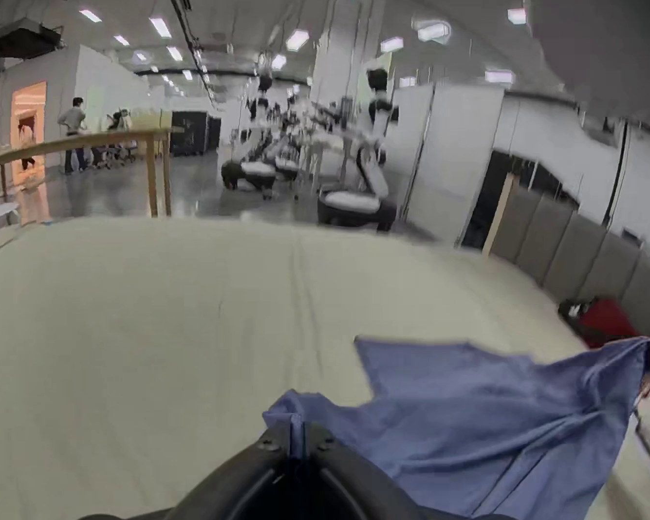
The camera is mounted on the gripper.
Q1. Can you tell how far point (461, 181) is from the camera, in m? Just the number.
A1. 2.601

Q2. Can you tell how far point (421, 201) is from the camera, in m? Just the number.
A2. 3.174

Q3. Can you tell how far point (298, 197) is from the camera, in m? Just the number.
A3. 3.620

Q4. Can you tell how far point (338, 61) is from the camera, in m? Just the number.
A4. 4.810

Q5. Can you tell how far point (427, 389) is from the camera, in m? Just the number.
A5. 0.309

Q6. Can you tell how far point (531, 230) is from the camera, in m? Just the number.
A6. 0.936

